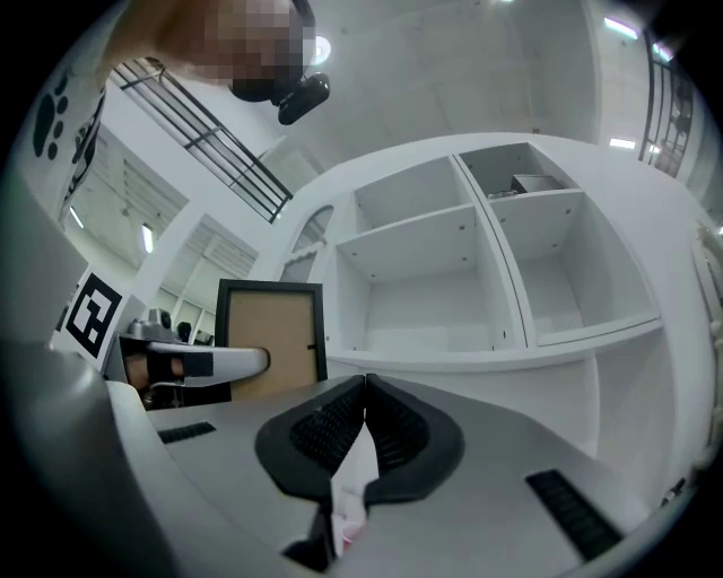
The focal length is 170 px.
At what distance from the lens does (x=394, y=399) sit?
0.246ft

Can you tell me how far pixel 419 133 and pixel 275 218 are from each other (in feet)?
9.902

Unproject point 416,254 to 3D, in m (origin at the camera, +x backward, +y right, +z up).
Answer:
(-0.498, 0.157, 0.105)

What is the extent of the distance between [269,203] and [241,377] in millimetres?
3067

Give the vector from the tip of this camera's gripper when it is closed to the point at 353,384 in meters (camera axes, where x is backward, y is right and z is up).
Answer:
(0.011, 0.000, -0.005)

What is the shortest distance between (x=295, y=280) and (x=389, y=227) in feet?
1.101

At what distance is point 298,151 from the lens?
298.2cm

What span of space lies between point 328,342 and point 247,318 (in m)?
0.299

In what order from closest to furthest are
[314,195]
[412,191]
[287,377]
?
[287,377] < [412,191] < [314,195]

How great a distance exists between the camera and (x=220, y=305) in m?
0.142

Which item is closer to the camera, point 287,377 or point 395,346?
point 287,377

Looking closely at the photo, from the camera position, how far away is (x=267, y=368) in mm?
147

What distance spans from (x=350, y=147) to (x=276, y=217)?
6.953 feet

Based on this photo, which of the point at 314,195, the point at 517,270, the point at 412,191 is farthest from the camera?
the point at 314,195

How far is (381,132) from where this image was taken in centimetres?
254.8

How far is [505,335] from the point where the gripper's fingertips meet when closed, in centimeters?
27.6

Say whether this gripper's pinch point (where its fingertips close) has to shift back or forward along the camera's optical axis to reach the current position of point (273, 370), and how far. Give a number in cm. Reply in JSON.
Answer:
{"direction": "forward", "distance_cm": 4.4}

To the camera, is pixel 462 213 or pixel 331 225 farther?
pixel 331 225

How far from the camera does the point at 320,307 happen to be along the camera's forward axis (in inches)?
7.50

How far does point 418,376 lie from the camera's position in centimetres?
43.5

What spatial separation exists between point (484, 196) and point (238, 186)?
319.9cm

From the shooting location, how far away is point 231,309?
145mm

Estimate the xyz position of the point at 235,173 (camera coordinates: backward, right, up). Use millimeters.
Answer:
(-2021, -2055, 1854)

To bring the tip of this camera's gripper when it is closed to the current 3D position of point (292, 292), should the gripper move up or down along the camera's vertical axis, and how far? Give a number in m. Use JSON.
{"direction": "up", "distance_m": 0.049}

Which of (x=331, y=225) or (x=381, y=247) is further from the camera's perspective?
(x=331, y=225)

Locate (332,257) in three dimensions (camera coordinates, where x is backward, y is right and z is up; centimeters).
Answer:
(-49.3, -9.4, 9.3)

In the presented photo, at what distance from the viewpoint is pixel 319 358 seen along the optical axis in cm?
17.7
